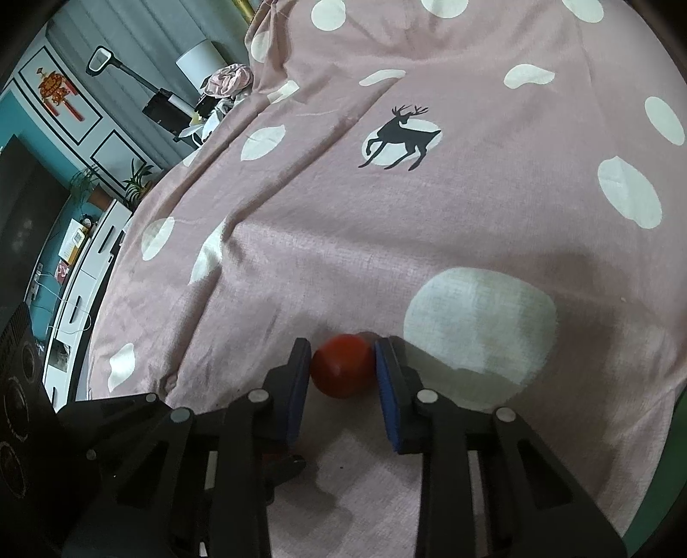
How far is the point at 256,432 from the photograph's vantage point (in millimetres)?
65

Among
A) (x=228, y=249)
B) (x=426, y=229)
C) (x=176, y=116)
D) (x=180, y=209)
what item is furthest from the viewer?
(x=176, y=116)

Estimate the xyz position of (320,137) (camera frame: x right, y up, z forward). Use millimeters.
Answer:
(-23, 135, 223)

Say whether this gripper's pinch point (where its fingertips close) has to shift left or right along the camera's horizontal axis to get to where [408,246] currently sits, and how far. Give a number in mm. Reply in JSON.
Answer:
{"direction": "right", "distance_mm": 29}

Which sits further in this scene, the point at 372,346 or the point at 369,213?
the point at 369,213

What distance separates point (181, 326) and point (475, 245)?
0.624 ft

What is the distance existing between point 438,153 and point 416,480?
0.663ft

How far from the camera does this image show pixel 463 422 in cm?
6.9

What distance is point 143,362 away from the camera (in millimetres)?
191

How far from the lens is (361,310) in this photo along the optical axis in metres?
0.132

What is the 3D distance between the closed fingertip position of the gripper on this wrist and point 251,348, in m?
0.065

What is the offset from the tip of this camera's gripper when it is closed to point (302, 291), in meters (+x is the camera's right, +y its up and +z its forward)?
(-0.026, 0.030, 0.024)

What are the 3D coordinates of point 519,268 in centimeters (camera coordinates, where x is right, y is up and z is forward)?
(8.9, 0.6, 11.3)

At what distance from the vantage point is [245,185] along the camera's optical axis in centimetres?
25.1

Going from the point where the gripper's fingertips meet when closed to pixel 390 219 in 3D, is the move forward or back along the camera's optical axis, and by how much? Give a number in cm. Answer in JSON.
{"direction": "forward", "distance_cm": 2.3}

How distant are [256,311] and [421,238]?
11.1 centimetres

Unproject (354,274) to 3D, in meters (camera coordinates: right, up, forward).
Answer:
(0.004, 0.003, 0.126)

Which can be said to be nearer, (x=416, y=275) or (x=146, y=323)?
(x=416, y=275)

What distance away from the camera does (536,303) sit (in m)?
0.080

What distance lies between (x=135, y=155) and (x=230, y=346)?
2401 millimetres

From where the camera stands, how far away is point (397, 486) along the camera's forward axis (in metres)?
0.091

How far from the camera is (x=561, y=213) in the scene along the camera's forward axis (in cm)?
11.4

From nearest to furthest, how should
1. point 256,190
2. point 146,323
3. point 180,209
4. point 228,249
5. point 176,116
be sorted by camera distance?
point 228,249, point 256,190, point 146,323, point 180,209, point 176,116

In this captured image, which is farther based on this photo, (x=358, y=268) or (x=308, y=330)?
(x=308, y=330)

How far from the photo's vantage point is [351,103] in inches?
10.08

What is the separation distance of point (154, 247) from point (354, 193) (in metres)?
0.281

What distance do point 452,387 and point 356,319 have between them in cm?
5.9
